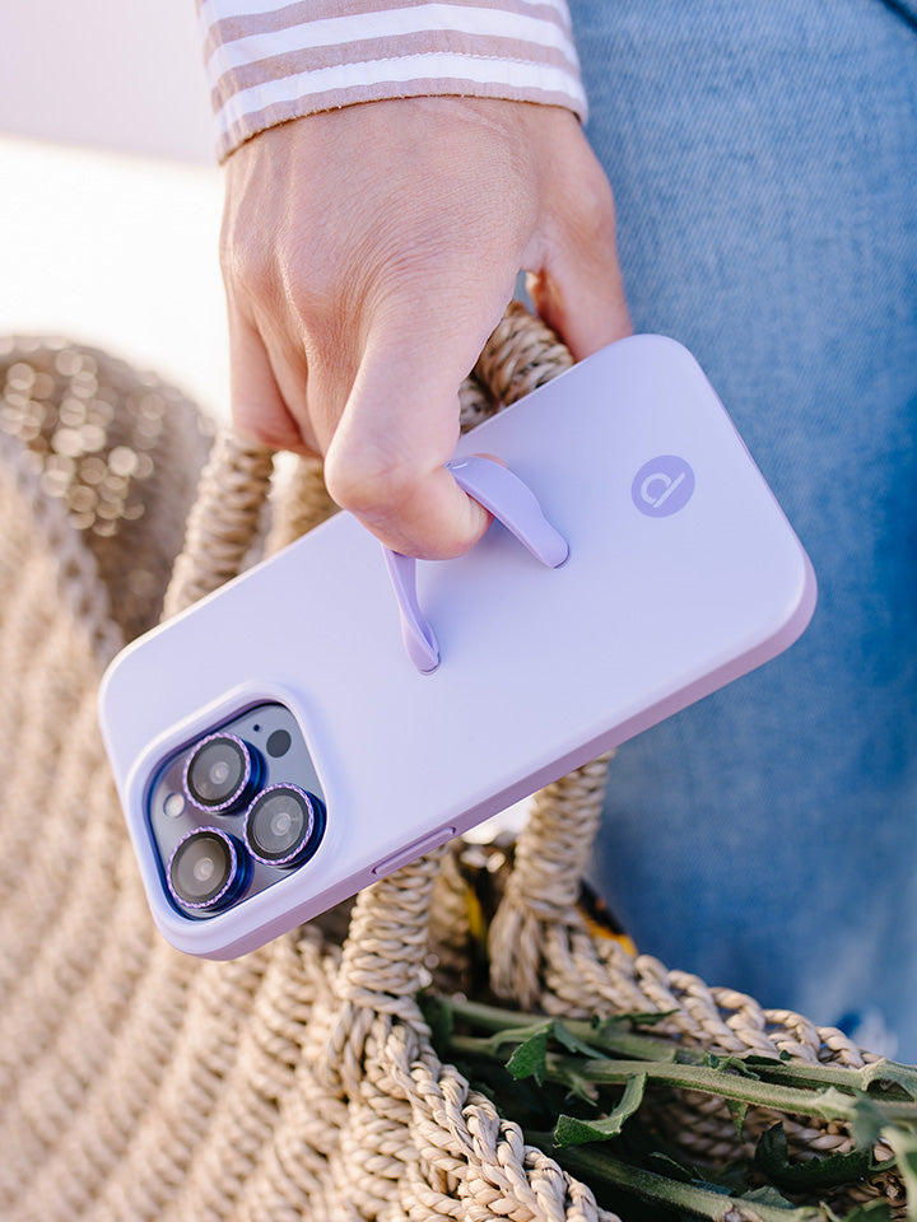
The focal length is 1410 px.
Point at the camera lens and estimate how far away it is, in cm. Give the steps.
Position in the image: (284, 825)
Edges: (256, 859), (310, 793)
Size in the image = √((310 − 256)² + (859 − 793)²) = 85 px
True size ≈ 1.7 cm
Distance from the camera = focal length × true size / size in the image = 1410 × 1.7 / 85 = 28.2 cm
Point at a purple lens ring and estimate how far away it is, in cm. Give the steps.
Position in the image: (229, 873)
Edges: (191, 908), (226, 833)
Size in the image = √((226 − 191)² + (908 − 833)²) = 83 px
True size ≈ 1.6 cm
Distance from the camera = focal length × true size / size in the image = 1410 × 1.6 / 83 = 27.2 cm
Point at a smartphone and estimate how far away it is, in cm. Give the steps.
Position in the image: (513, 686)
Edges: (136, 849), (753, 467)
Size in the image = √((753 − 136)² + (849 − 467)²) = 726 px
True size ≈ 14.3 cm
Distance from the camera = focal length × true size / size in the image = 1410 × 14.3 / 726 = 27.8 cm
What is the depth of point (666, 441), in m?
0.275
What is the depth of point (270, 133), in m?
0.281
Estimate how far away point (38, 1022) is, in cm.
37.2
